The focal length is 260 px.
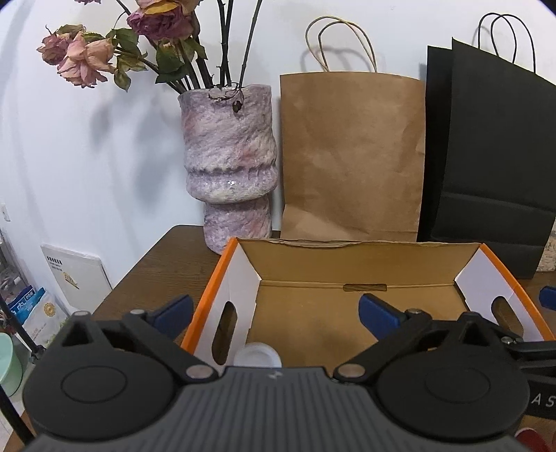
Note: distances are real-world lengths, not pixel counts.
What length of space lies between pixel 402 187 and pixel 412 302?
0.153 m

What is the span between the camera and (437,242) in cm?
30.5

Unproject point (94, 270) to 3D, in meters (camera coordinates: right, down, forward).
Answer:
(-0.579, 0.122, 0.670)

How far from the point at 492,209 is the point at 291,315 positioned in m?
0.307

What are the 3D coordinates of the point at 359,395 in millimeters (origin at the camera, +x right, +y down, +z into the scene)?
(19, 38, 49)

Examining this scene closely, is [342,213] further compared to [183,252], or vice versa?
[183,252]

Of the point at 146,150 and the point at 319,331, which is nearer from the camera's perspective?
the point at 319,331

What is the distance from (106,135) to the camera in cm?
45.0

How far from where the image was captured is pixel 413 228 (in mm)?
336

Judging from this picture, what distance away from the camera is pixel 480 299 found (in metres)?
0.241

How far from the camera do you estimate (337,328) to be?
26.1 cm

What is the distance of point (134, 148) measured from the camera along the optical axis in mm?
456

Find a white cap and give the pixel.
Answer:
(257, 355)

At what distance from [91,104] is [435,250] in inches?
27.50

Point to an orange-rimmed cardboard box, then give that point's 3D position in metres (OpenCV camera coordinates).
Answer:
[209,303], at (-0.057, 0.060, 0.207)

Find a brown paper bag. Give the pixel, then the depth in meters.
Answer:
(351, 156), 0.325 meters

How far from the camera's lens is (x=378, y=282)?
0.310 m

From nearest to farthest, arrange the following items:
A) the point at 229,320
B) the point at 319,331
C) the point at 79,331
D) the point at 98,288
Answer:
the point at 79,331 → the point at 229,320 → the point at 319,331 → the point at 98,288

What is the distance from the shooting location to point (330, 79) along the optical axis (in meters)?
0.298

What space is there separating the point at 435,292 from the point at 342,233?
159mm
